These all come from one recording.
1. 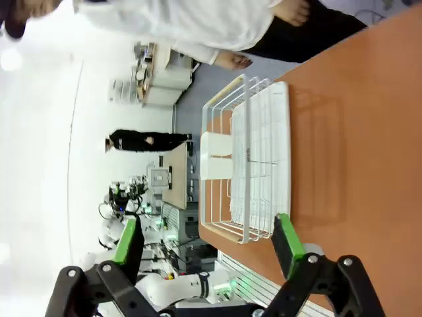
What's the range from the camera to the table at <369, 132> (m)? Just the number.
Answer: 0.385
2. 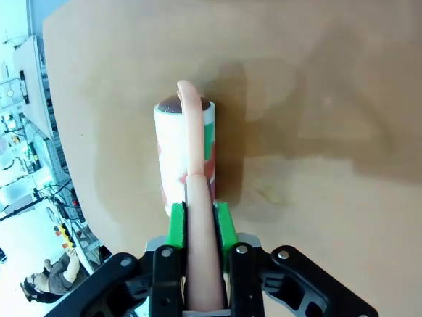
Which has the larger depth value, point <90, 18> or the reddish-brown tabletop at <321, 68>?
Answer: point <90, 18>
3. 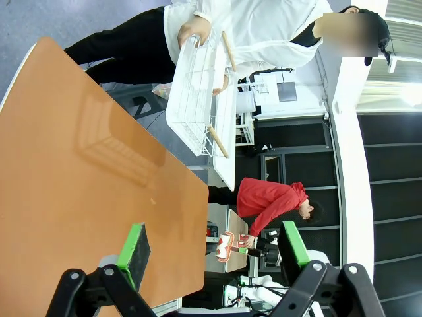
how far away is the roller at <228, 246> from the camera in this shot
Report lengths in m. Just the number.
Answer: 1.016
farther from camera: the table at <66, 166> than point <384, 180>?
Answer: No.
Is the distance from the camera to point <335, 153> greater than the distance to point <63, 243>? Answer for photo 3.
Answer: Yes.
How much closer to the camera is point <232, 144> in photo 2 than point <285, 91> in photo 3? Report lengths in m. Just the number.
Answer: 3.335
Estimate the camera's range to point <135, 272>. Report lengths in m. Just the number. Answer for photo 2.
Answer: 0.099
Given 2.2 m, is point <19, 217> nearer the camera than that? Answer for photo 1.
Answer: No.
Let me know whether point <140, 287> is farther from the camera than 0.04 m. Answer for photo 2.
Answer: Yes.
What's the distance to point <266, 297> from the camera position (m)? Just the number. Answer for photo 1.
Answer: 0.745
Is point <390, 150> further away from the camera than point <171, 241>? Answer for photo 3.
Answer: Yes.
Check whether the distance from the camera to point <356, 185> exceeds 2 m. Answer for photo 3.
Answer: Yes.
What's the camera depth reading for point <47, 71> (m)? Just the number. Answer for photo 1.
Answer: 3.978
